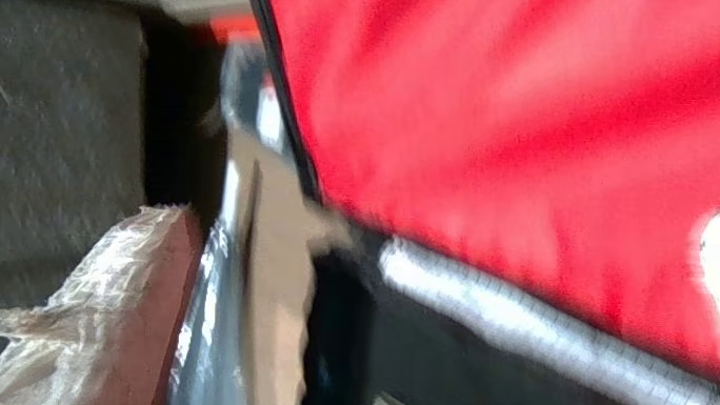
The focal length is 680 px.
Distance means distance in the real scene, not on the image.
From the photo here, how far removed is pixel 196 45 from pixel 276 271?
0.900 ft

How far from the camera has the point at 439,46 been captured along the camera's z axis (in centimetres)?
28.0

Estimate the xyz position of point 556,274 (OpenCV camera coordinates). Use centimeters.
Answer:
(7.9, 2.9, 26.7)

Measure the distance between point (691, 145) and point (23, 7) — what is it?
612mm

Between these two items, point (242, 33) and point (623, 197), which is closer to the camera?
point (623, 197)

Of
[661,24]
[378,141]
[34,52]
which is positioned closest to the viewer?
[661,24]

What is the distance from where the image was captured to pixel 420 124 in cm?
30.3

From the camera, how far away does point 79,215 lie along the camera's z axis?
690 mm

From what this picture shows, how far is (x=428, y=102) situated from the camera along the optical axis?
295 mm

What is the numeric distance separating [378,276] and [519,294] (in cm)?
8.9

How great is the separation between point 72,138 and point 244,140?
6.98 inches

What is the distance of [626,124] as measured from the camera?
239 millimetres

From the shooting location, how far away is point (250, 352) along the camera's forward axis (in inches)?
30.17

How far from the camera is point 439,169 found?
0.30m

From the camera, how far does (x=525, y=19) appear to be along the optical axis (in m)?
0.25

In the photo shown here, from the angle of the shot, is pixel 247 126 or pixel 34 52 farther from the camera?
pixel 247 126

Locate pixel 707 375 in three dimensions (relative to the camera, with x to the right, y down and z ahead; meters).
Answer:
(0.118, 0.059, 0.220)

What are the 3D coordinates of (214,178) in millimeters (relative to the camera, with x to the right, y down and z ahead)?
(-171, -26, 807)

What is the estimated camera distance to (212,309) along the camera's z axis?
0.78m

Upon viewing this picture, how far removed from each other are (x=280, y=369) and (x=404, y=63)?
50.8 centimetres

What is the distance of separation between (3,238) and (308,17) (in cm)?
47.7

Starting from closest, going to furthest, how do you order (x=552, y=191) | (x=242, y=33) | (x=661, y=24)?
1. (x=661, y=24)
2. (x=552, y=191)
3. (x=242, y=33)

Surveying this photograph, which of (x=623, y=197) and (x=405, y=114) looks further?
(x=405, y=114)
